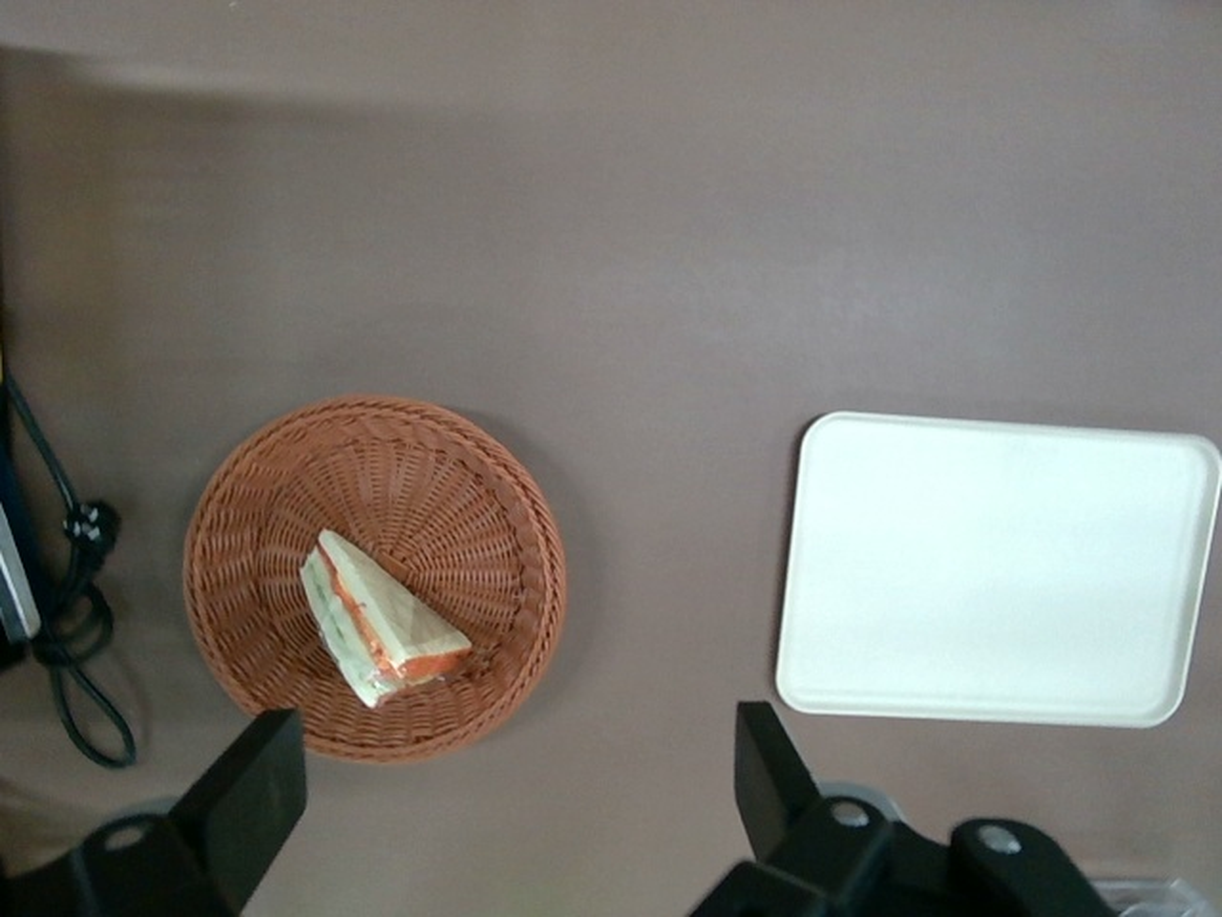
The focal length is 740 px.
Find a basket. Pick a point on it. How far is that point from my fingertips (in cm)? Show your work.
Where the fingertips would meet: at (561, 705), depth ~ 16.3 cm
Basket: at (476, 499), depth ~ 60.5 cm
Ahead = object depth - fingertip depth = 60.5 - 16.3 = 44.2 cm
Right of the fingertips ~ -10.2 cm
Down from the fingertips ~ -2.7 cm
Total distance = sqrt(ahead**2 + right**2 + down**2) = sqrt(44.2**2 + (-10.2)**2 + (-2.7)**2) = 45.4 cm
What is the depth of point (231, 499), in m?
0.571
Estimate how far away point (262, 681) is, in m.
0.592
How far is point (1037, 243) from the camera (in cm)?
62.0
